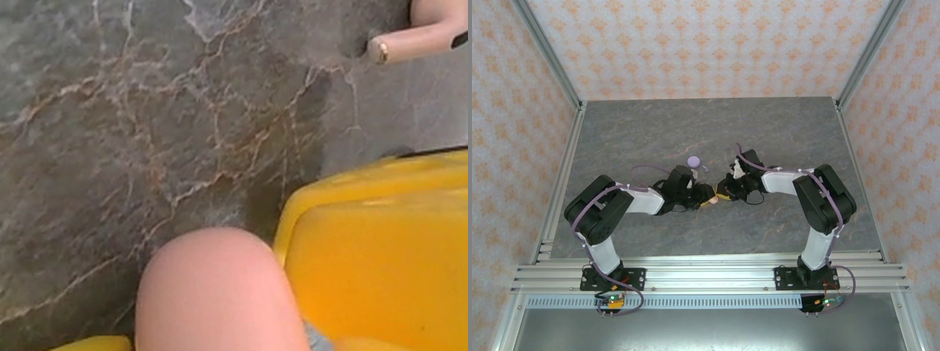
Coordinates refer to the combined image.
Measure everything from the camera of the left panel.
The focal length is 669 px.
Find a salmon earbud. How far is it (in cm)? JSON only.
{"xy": [434, 18], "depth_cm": 14.3}
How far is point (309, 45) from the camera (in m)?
0.121
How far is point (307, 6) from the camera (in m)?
0.117
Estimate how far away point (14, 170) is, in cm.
7.8
